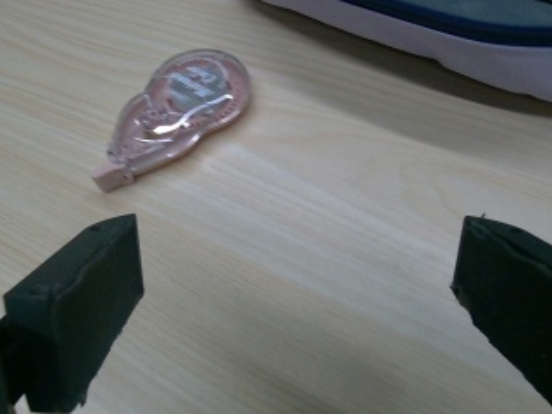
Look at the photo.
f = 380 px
the dispenser at (176, 109) vs point (259, 395) farther: dispenser at (176, 109)
point (218, 204) depth (cm): 16.1
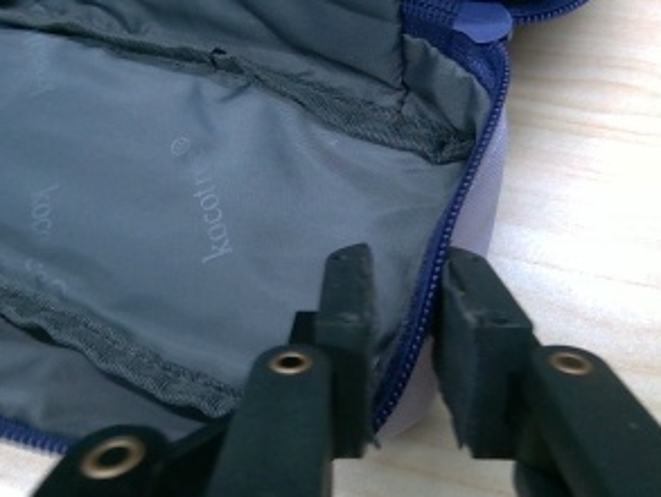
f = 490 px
the case at (129, 195) vs point (161, 387) farther: case at (129, 195)
point (265, 152) depth (cm): 15.3
